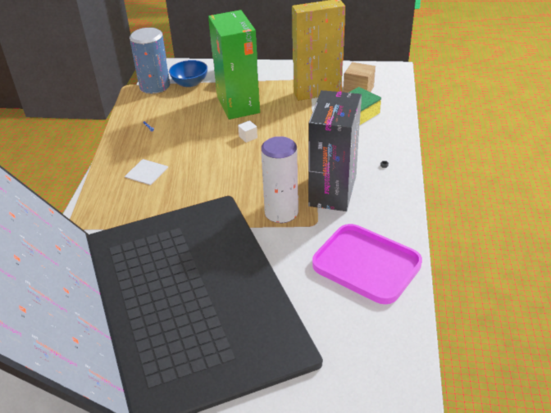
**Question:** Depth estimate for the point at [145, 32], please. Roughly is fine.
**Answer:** About 125 cm

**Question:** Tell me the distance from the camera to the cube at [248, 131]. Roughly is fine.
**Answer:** About 114 cm

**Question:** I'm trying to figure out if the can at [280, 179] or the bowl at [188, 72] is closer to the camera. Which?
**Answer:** The can

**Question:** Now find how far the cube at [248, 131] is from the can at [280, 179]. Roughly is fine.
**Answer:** About 25 cm

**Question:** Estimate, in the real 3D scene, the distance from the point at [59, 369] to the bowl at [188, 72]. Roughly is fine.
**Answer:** About 85 cm

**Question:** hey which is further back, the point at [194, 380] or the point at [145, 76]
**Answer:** The point at [145, 76]

